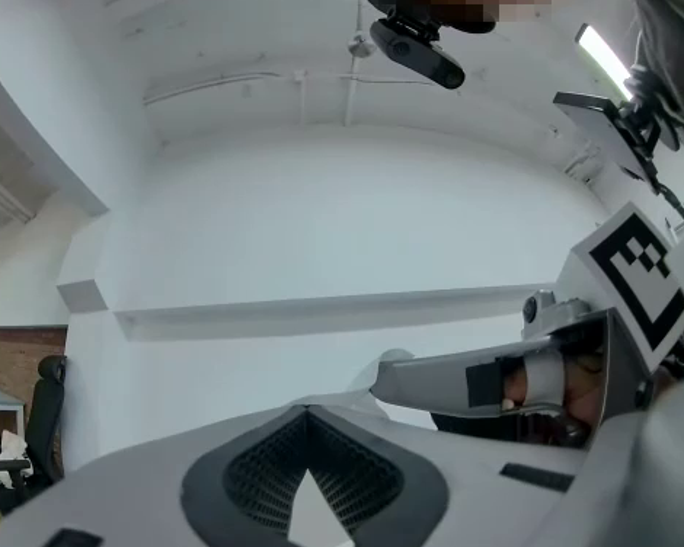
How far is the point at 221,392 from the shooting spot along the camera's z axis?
932 millimetres

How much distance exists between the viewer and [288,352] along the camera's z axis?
107.4cm

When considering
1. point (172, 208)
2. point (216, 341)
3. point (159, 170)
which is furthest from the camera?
point (159, 170)

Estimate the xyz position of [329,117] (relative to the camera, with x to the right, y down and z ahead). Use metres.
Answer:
(-0.064, -1.351, 1.721)

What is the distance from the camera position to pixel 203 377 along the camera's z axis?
94.7cm

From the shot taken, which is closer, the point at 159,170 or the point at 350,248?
the point at 350,248

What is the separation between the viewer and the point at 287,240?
1.189m

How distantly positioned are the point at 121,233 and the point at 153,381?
3.271 feet

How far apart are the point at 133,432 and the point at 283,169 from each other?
1975mm

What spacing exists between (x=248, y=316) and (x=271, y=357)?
26.7 cm

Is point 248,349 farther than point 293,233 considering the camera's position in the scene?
No

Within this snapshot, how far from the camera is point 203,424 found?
0.842m

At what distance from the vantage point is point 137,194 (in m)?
1.206

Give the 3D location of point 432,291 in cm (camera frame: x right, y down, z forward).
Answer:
(50.0, 9.2, 118.8)

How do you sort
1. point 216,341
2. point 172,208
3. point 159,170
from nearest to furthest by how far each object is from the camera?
1. point 216,341
2. point 172,208
3. point 159,170

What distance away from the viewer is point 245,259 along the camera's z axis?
1111mm

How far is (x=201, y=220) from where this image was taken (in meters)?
1.193

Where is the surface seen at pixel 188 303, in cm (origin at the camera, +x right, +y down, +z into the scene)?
(-79.6, 14.3, 96.4)

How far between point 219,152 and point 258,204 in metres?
0.744

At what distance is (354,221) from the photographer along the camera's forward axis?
1298 millimetres

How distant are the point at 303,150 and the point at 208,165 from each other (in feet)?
2.395

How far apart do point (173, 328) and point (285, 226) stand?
0.909m

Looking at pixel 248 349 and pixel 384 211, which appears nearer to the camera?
pixel 248 349
